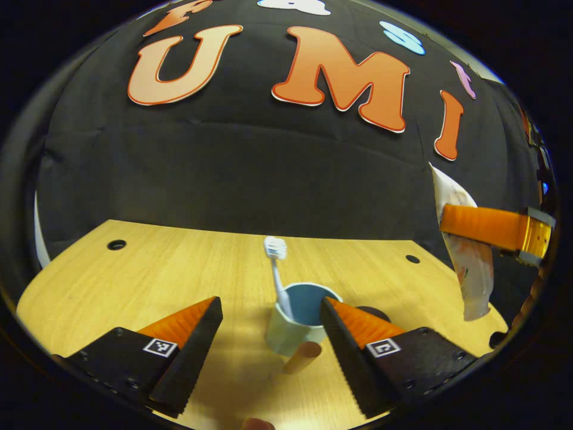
Out of the wooden desktop at column 158, row 280 and the spot at pixel column 346, row 82, the one further from the camera is the spot at pixel column 346, row 82.
Out of the spot at pixel column 196, row 233 and the spot at pixel column 221, row 262, the one further from the camera is the spot at pixel column 196, row 233.
Out of the spot at pixel column 373, row 233 and the spot at pixel column 248, row 279, the one further from the camera is the spot at pixel column 373, row 233.
The distance of the wooden desktop at column 158, row 280 from the spot at pixel column 248, row 279 is about 18.2 centimetres.
The spot at pixel column 209, row 128 appears at a camera distance of 36.7 centimetres.
In the real scene, the spot at pixel column 196, row 233 and the spot at pixel column 209, row 128 are separated by 31.4 centimetres, point to point.
